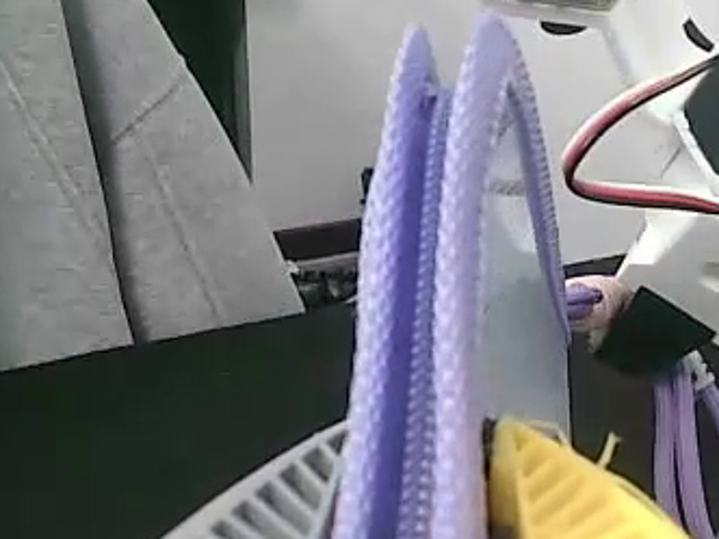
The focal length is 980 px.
- I want to know how far the spot at pixel 139,83 is from the camera. [millimeters] Number only.
= 517
- Would you say the spot at pixel 81,267 sits under 200 mm away from the camera? True or false?
= False
- Measure how far the spot at pixel 100,518 and the spot at pixel 139,83 are from each other. [millimeters] Number only.
= 214
- Distance of the spot at pixel 100,518 from the lens? [millimeters] Number only.
= 482
